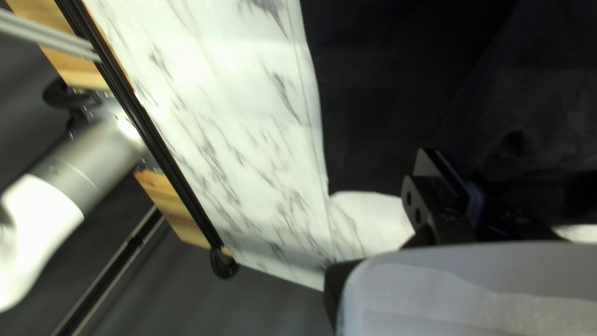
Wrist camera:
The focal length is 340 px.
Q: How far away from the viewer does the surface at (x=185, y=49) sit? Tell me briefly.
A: Roughly 0.399 m from the viewpoint.
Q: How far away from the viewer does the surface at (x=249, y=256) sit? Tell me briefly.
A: Roughly 0.779 m from the viewpoint.
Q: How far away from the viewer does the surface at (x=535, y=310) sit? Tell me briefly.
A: Roughly 0.064 m from the viewpoint.
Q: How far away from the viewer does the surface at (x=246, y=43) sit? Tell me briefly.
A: Roughly 0.359 m from the viewpoint.
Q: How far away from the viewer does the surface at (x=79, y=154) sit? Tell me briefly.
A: Roughly 0.508 m from the viewpoint.
